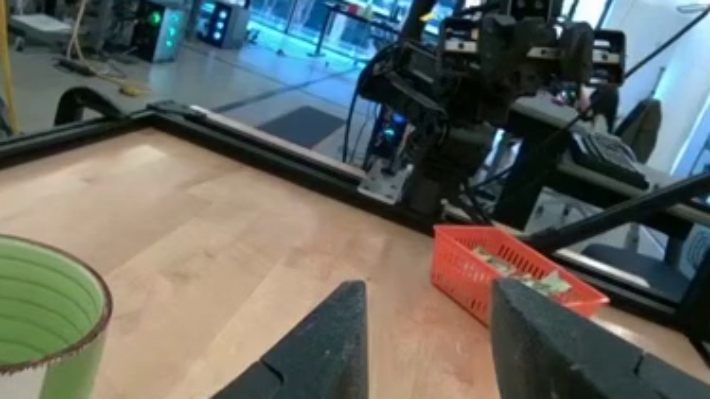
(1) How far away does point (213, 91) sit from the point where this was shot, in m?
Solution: 4.04 meters
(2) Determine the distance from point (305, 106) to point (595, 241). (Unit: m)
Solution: 3.61 meters
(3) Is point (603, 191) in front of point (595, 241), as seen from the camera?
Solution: no
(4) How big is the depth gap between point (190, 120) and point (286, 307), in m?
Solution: 0.35 meters
